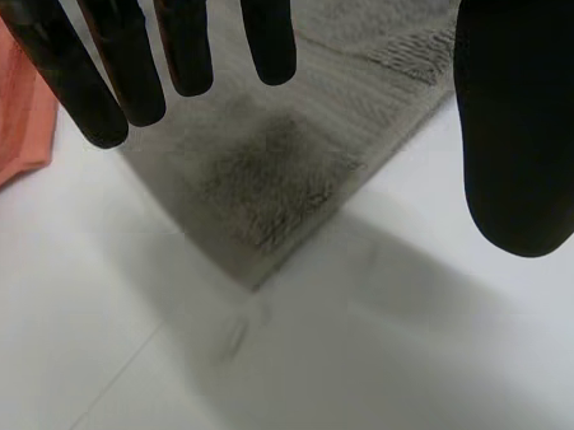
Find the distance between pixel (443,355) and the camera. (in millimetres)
152
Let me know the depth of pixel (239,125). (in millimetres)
231
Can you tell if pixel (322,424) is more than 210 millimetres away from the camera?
no
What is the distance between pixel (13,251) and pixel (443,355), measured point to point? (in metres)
0.210
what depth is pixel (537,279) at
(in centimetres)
15.4
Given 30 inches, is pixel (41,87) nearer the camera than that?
yes
